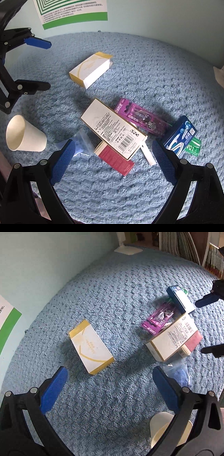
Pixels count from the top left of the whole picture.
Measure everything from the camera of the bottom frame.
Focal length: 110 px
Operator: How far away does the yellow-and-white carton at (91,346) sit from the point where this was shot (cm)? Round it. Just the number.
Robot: 22
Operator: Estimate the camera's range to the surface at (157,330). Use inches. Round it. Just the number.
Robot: 9
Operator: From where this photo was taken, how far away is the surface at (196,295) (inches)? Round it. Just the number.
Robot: 10
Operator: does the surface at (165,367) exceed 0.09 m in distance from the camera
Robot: Yes
